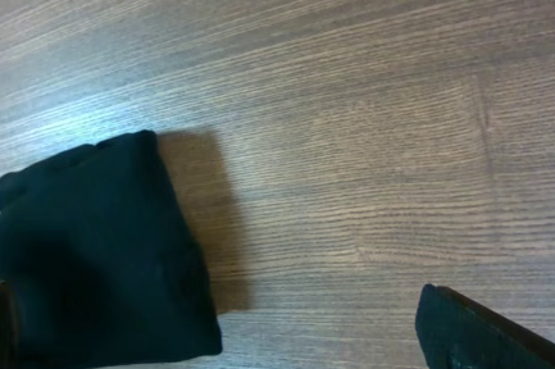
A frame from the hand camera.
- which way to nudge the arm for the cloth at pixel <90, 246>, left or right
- Left.
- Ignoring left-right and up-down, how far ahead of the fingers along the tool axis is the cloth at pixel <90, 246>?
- Still 154 millimetres.
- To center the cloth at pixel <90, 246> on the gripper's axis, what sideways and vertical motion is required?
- Go 93 millimetres left and 103 millimetres down.
